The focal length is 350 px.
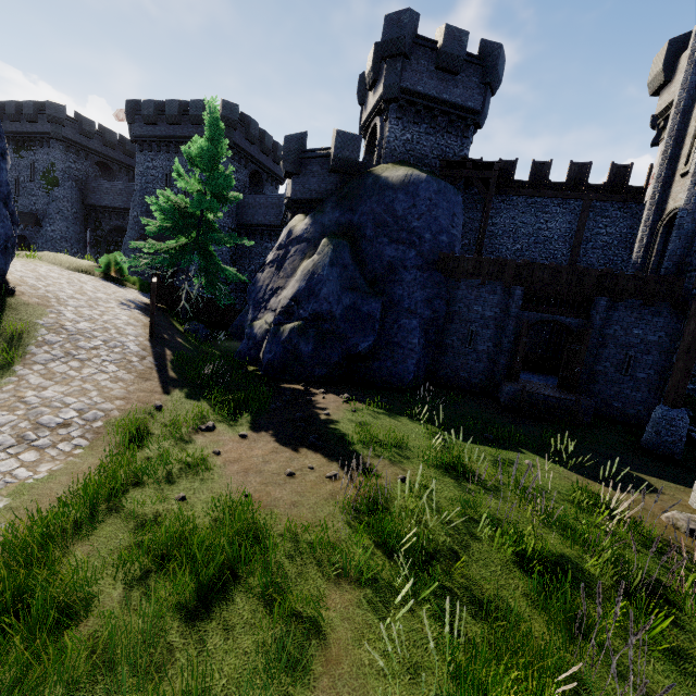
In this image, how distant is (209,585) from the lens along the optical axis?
14.0 feet

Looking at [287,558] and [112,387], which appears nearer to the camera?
[287,558]

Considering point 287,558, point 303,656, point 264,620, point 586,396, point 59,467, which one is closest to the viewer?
point 303,656

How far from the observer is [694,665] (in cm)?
412

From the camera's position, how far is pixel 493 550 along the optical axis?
5.47 meters

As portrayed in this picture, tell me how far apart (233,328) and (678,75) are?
25.1 meters

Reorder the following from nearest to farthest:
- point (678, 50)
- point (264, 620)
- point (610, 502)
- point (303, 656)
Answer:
point (303, 656), point (264, 620), point (610, 502), point (678, 50)

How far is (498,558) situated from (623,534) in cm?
270

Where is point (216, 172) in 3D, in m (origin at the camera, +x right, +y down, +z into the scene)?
(-6.01, -8.05, 15.95)

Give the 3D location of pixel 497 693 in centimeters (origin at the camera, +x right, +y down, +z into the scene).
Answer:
(142, 328, 330)

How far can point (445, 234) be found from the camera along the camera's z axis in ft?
51.9

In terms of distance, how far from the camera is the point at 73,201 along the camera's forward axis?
36.8 metres

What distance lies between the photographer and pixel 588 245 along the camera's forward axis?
19.7 metres

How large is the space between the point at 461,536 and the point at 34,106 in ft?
168

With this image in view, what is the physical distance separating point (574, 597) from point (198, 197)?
58.0 feet

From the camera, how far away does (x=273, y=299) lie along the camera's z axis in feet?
52.8

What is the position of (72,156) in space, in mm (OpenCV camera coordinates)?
(-29014, -20201, 36625)

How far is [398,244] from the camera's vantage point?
15500 mm

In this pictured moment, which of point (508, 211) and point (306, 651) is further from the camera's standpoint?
point (508, 211)

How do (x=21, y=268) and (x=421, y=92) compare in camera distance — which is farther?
(x=421, y=92)

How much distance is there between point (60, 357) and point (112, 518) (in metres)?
6.77

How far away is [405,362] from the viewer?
14.4 metres

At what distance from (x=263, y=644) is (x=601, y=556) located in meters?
4.96
